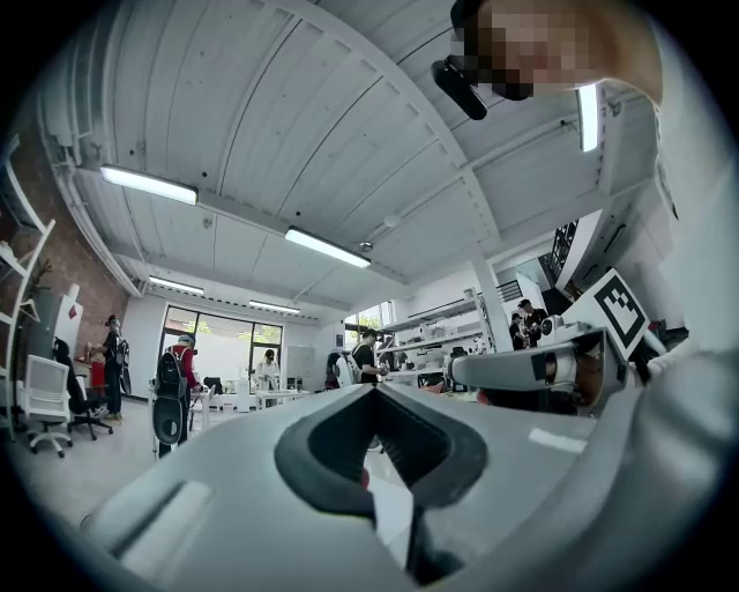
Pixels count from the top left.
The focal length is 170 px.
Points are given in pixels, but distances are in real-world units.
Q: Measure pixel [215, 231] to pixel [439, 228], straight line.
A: 10.5 ft
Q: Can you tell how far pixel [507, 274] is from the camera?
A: 21.2 ft
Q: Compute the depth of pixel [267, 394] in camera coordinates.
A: 7.5 ft
